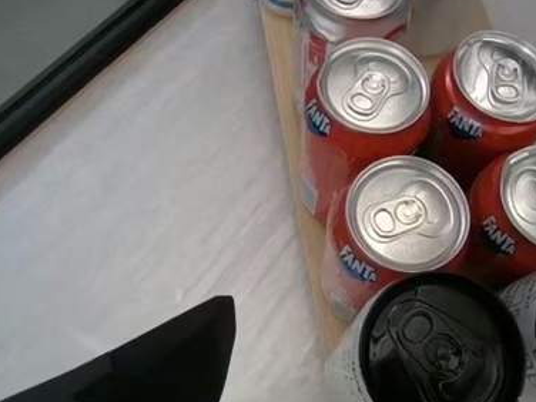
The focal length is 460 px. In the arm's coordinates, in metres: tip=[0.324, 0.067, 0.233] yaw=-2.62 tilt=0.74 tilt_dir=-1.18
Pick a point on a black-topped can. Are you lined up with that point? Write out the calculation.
Black-topped can: pixel (434, 361)
Where the gripper would land, going straight down: (355, 340)
Offset right in the picture: about 0.025 m
Offset up in the picture: about -0.006 m
Picture right, in the arm's axes = (cos(yaw), sin(yaw)) = (cos(-2.62), sin(-2.62)) = (-0.867, -0.498)
Picture up, in the arm's axes = (-sin(yaw), cos(yaw)) = (0.498, -0.867)
Move = offset right * picture right + offset up * picture up = 0.025 * (-0.867, -0.498) + (-0.006) * (0.498, -0.867) = (-0.025, -0.007) m
Target = tip + move = (0.324, 0.067) + (-0.025, -0.007) = (0.299, 0.060) m
Distance to move = sqrt((-0.025)^2 + (-0.007)^2) = 0.026 m
Lined up (within 0.02 m)? 0.026 >= 0.02, so no
